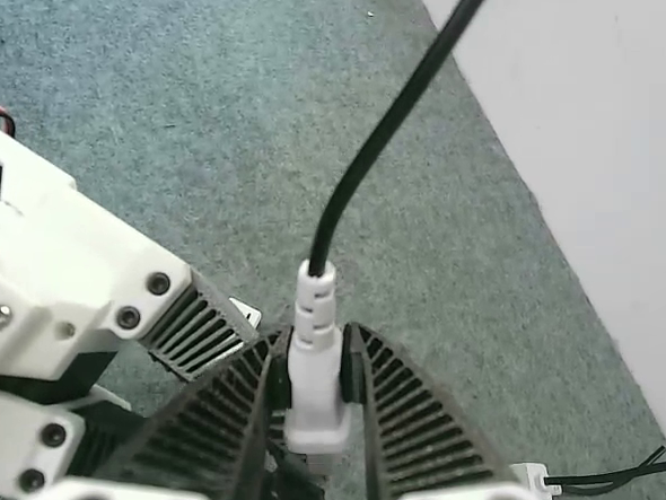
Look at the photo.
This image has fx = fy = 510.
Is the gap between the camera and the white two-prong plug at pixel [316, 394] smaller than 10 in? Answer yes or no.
yes

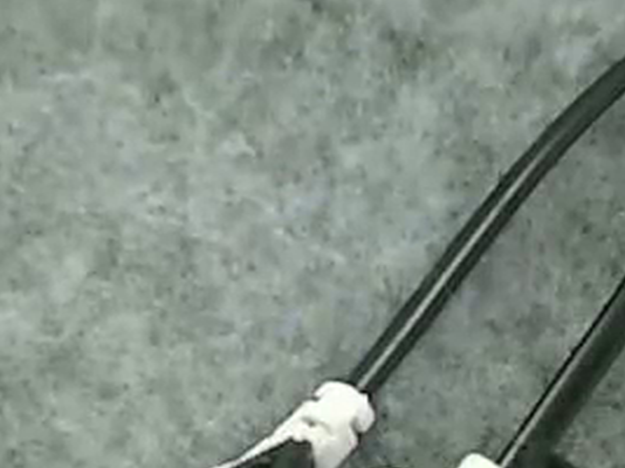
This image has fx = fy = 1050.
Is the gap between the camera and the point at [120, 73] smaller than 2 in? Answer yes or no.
no

